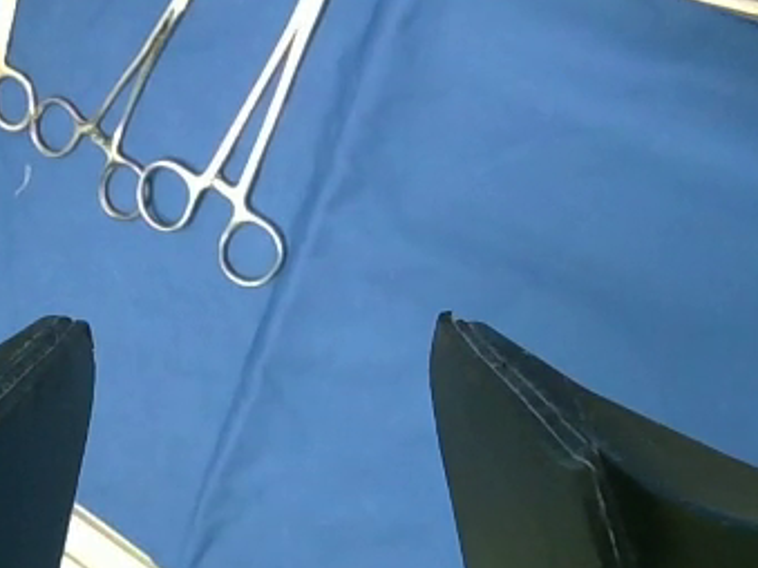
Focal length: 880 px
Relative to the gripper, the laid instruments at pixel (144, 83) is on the left.
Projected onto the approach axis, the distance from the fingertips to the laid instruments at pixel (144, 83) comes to 18.8 centimeters.
